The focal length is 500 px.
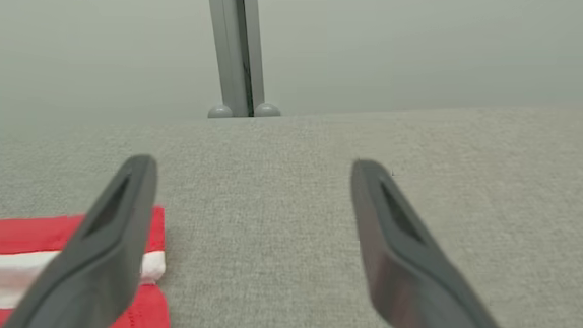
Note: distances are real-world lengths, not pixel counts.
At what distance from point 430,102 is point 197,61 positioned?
33.5cm

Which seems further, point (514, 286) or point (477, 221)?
point (477, 221)

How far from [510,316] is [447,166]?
0.425 feet

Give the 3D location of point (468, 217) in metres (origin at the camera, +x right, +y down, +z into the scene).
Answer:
(0.100, 0.030, 0.291)

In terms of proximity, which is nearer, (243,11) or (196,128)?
(196,128)

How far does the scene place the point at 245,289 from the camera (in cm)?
24.7

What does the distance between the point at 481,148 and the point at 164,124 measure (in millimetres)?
252

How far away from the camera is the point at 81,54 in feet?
2.302

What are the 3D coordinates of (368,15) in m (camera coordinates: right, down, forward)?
(0.099, -0.196, 0.656)

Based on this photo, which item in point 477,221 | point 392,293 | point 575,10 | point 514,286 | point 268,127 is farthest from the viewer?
point 575,10

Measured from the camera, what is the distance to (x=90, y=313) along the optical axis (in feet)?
0.240

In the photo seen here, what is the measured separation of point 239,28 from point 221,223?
0.461 metres

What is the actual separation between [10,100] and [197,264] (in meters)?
0.637

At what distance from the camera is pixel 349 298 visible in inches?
9.50

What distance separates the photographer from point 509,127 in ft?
1.277

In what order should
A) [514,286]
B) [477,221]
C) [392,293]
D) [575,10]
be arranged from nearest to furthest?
[392,293], [514,286], [477,221], [575,10]

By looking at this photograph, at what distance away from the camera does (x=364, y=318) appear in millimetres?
231

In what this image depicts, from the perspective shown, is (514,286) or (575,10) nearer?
(514,286)

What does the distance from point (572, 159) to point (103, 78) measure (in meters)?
0.613

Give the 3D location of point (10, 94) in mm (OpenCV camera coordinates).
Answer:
(-438, -108, 740)

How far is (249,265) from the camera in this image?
262 mm

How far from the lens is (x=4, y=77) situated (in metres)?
0.726

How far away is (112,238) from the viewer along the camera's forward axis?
81 millimetres
